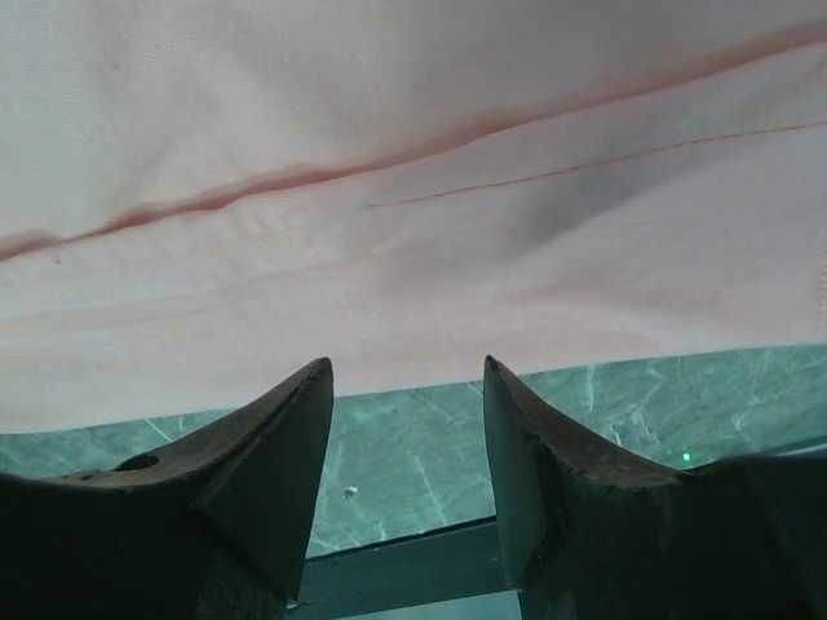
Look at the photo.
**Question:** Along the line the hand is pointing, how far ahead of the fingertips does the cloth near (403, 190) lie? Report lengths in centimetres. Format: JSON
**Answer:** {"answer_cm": 5}

